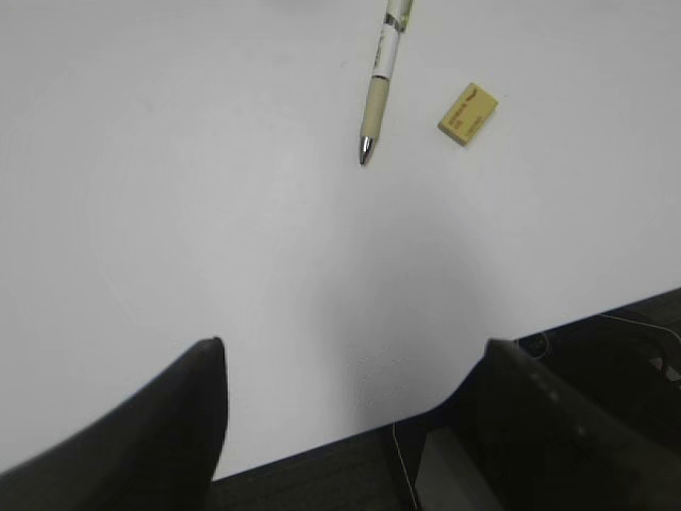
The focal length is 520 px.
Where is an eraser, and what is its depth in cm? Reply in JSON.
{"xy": [467, 112], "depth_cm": 29.7}
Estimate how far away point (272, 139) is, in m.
0.316
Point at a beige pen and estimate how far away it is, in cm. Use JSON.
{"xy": [379, 92], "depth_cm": 30.5}
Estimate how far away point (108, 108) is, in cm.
33.0
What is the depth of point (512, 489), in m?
0.100
